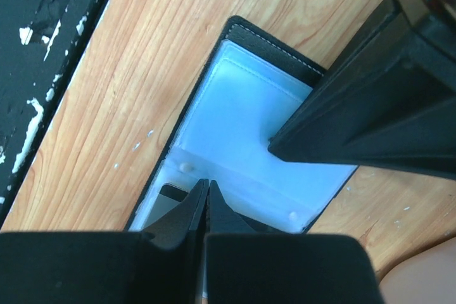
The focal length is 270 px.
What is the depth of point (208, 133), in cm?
14.6
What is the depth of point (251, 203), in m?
0.158
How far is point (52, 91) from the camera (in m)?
0.136
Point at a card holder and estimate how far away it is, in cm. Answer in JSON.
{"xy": [258, 78], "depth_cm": 13.9}
